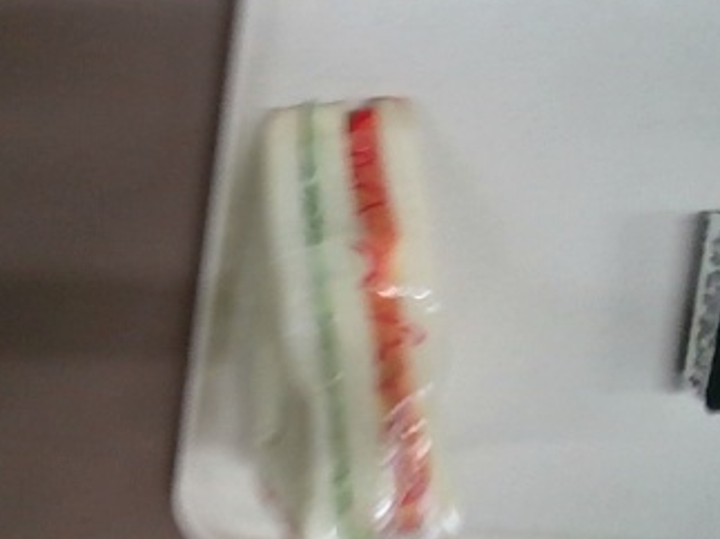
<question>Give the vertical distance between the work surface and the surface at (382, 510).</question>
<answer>~93 millimetres</answer>
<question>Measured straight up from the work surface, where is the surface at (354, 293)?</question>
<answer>~54 millimetres</answer>
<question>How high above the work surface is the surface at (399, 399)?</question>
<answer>~76 millimetres</answer>
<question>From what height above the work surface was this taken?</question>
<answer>~301 millimetres</answer>
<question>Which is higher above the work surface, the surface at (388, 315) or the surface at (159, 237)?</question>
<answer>the surface at (388, 315)</answer>
